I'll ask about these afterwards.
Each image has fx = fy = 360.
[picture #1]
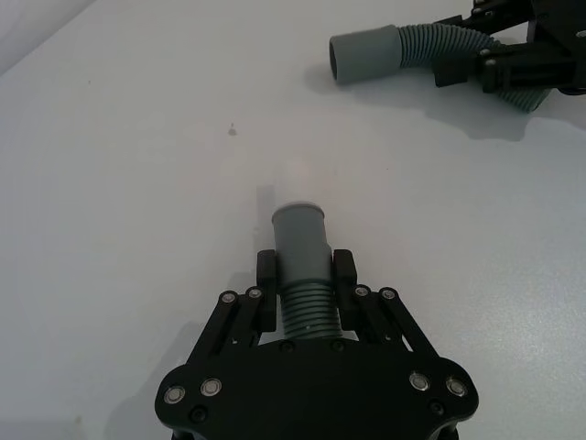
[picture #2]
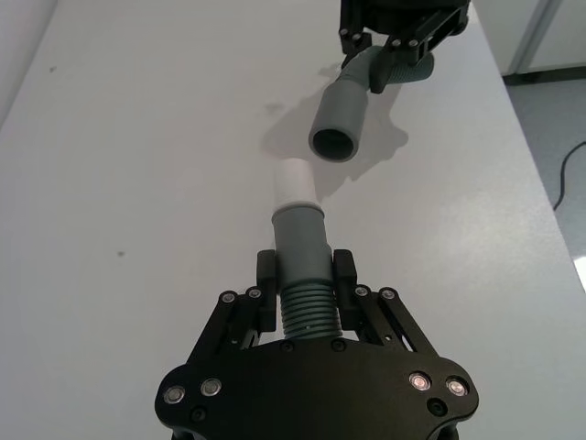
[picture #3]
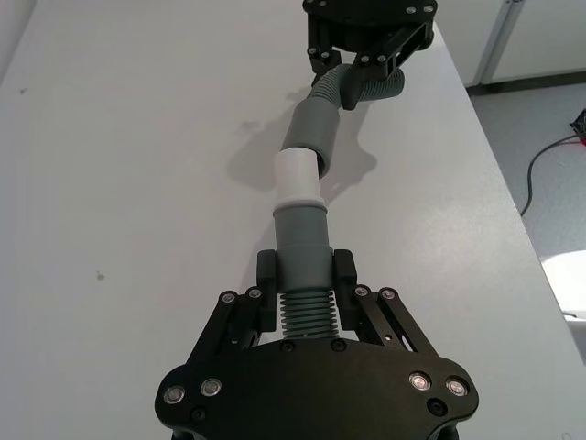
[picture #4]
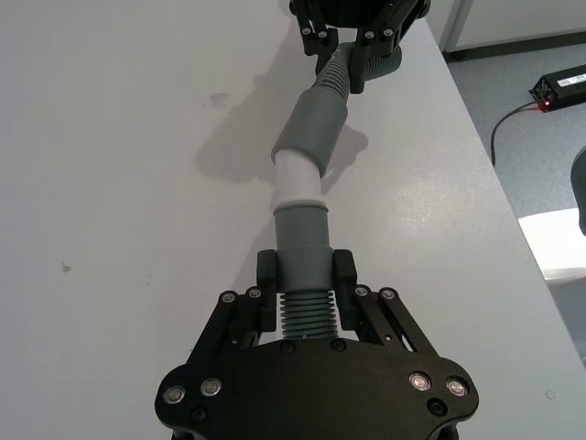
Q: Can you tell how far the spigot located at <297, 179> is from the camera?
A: Seen from the camera, the spigot located at <297, 179> lies at a depth of 16.0cm.
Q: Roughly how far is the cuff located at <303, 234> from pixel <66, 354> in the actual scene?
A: Measured in 3D, the distance from the cuff located at <303, 234> to pixel <66, 354> is 17.2cm.
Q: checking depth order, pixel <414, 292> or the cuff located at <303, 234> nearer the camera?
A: Of pixel <414, 292> and the cuff located at <303, 234>, nearest the camera position is the cuff located at <303, 234>.
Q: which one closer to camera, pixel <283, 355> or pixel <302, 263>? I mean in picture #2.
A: Measured from the camera, the closer of pixel <283, 355> and pixel <302, 263> is pixel <283, 355>.
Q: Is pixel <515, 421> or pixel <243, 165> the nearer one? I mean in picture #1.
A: Between pixel <515, 421> and pixel <243, 165>, the one that comes first in depth is pixel <515, 421>.
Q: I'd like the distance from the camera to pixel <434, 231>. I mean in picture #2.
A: The depth at pixel <434, 231> is 25.6cm.
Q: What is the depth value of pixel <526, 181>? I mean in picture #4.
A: The distance from the camera to pixel <526, 181> is 102.7cm.
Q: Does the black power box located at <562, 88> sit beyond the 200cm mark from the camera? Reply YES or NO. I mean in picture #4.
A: NO
